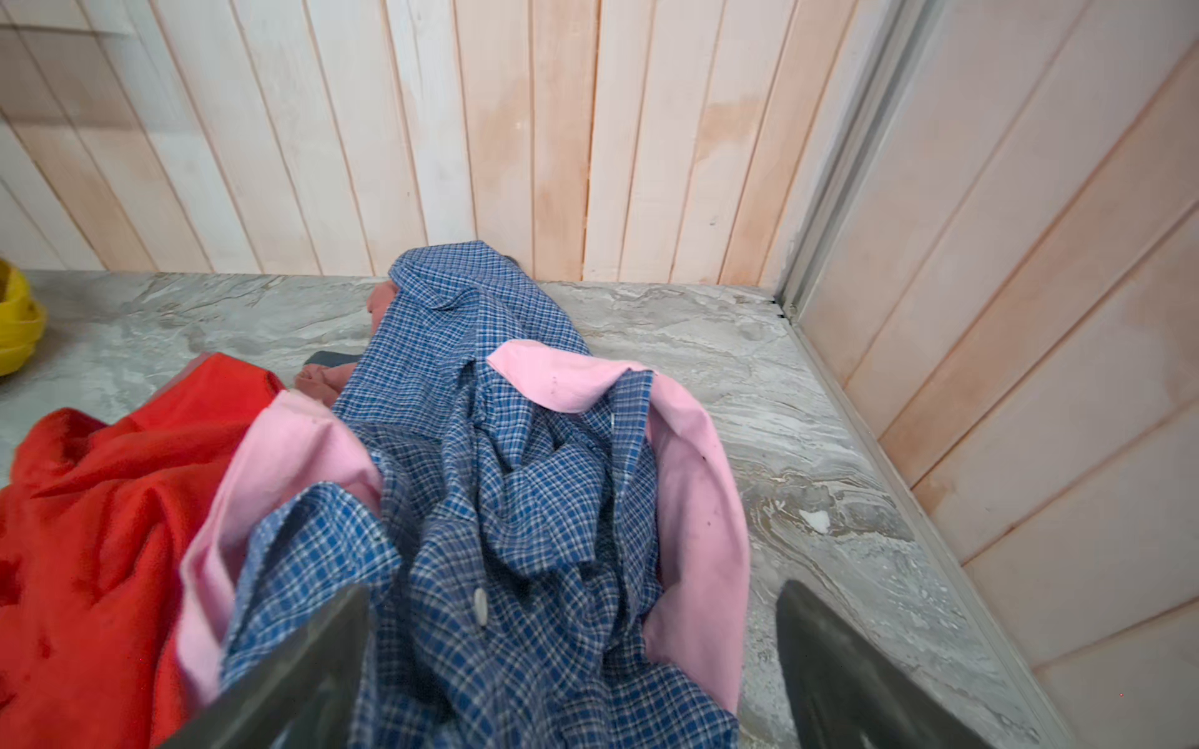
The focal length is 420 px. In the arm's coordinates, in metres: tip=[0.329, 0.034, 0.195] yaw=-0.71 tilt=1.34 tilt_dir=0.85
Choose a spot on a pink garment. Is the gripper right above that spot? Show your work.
Pink garment: at (693, 630)
Where the gripper would land: (561, 728)
Offset right in the image ~ 0.068 m
Offset up in the image ~ 0.042 m
Image right, in the arm's axes = (cos(yaw), sin(yaw)) = (cos(-0.71), sin(-0.71)) = (0.758, -0.652)
Image up, in the arm's axes = (-sin(yaw), cos(yaw)) = (0.652, 0.758)
Move = offset right * image right + offset up * image up = 0.068 * (0.758, -0.652) + 0.042 * (0.652, 0.758) = (0.079, -0.013) m
Target = tip + move = (0.329, 0.034) + (0.079, -0.013) = (0.408, 0.021) m
Length of the move = sqrt(0.079**2 + (-0.013)**2) = 0.080 m
Lined up (within 0.02 m)? 0.080 >= 0.02, so no
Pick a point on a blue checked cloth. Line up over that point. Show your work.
Blue checked cloth: at (518, 490)
Where the gripper would land: (561, 728)
Offset right in the image ~ -0.025 m
Offset up in the image ~ 0.097 m
Image right, in the arm's axes = (cos(yaw), sin(yaw)) = (cos(-0.71), sin(-0.71)) = (0.758, -0.652)
Image up, in the arm's axes = (-sin(yaw), cos(yaw)) = (0.652, 0.758)
Move = offset right * image right + offset up * image up = -0.025 * (0.758, -0.652) + 0.097 * (0.652, 0.758) = (0.044, 0.090) m
Target = tip + move = (0.329, 0.034) + (0.044, 0.090) = (0.373, 0.124) m
Length of the move = sqrt(0.044**2 + 0.090**2) = 0.100 m
Lined up before the move (within 0.02 m)? 0.100 >= 0.02, so no
